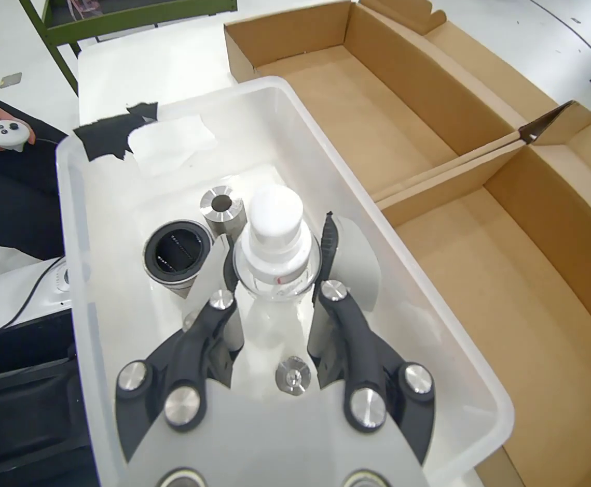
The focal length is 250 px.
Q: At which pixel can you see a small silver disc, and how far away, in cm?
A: (293, 375), 18.0 centimeters
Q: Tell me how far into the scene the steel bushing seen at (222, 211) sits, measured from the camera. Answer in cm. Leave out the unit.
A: 21.8
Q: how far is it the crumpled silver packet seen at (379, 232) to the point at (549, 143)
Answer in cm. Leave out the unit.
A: not in frame
